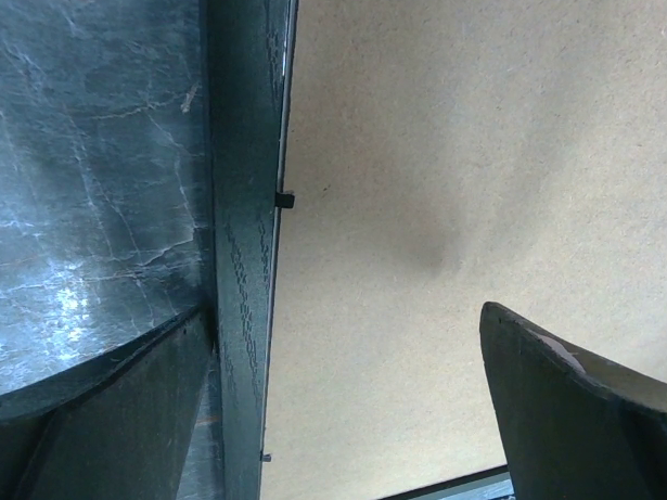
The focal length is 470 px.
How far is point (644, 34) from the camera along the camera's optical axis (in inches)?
4.90

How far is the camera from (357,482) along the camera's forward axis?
0.818ft

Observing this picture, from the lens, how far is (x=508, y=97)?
0.126 metres

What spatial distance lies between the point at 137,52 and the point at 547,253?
146 mm

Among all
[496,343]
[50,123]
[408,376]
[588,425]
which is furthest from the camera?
[408,376]

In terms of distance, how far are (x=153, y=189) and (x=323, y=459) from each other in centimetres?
16.0

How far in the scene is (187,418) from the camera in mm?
126

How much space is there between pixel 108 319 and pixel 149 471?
0.055 metres

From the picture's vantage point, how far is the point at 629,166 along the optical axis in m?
0.154

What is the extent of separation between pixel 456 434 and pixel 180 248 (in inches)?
7.21

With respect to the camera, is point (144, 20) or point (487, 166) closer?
point (144, 20)

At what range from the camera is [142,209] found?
121mm

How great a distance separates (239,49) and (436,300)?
11.1cm

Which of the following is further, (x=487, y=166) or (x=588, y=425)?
(x=487, y=166)

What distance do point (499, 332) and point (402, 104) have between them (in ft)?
0.217

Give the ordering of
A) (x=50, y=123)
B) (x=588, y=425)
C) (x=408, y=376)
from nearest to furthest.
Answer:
(x=588, y=425), (x=50, y=123), (x=408, y=376)

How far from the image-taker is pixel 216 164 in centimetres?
11.1

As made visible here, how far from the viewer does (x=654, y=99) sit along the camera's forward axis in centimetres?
13.9

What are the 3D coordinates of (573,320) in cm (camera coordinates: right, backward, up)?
(10.8, -20.6, -3.2)

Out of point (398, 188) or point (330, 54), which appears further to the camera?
point (398, 188)

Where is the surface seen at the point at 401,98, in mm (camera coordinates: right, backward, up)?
(17, -118, 38)

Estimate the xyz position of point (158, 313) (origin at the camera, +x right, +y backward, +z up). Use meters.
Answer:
(-0.054, -0.146, -0.020)

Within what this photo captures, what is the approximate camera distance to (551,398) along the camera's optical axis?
9.4 cm
